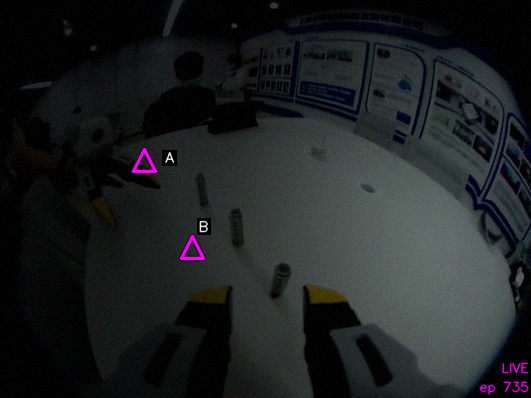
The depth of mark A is 41 cm.
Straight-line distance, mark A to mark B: 38 cm.
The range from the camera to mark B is 21 cm.
